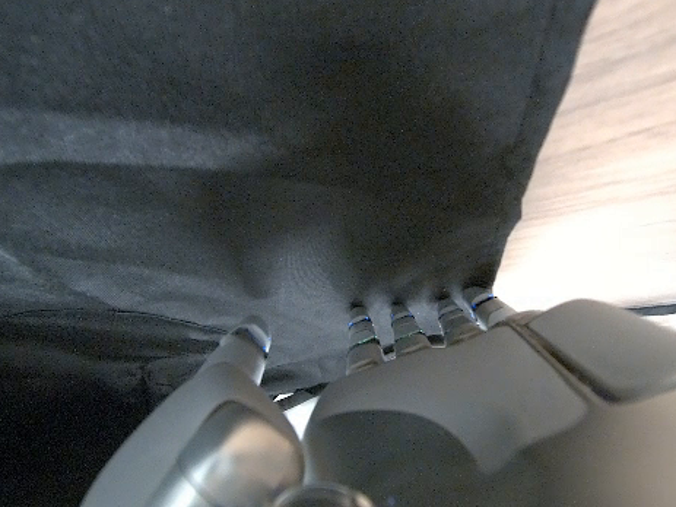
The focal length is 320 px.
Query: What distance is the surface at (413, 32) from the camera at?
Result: Roughly 0.061 m.
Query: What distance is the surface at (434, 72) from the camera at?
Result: Its depth is about 0.066 m.
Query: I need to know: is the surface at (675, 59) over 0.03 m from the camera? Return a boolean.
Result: True
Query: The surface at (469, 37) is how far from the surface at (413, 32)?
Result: Around 0.011 m.
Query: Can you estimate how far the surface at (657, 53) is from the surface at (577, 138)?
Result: Straight line: 0.022 m.
